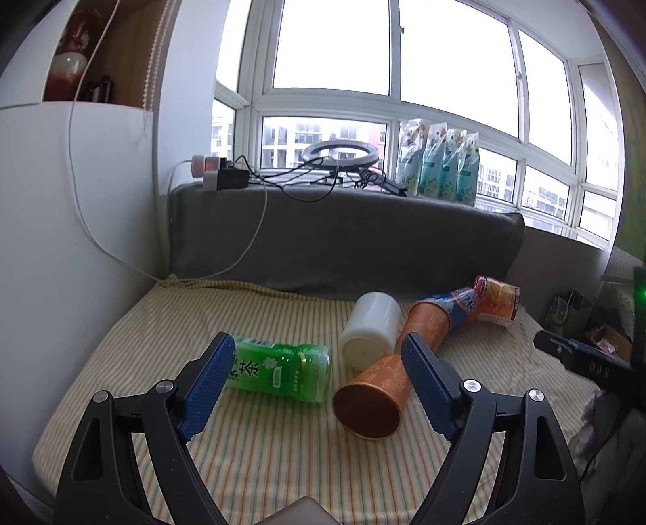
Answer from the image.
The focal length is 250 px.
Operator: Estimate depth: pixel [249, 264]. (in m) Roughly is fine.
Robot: Maybe 0.50 m.
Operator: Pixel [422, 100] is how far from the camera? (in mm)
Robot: It's about 1028 mm away.
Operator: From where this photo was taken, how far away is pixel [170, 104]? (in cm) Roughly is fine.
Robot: 43 cm from the camera.
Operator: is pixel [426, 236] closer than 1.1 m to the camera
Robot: Yes
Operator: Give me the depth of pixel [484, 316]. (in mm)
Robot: About 376 mm.
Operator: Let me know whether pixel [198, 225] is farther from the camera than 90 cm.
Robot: No
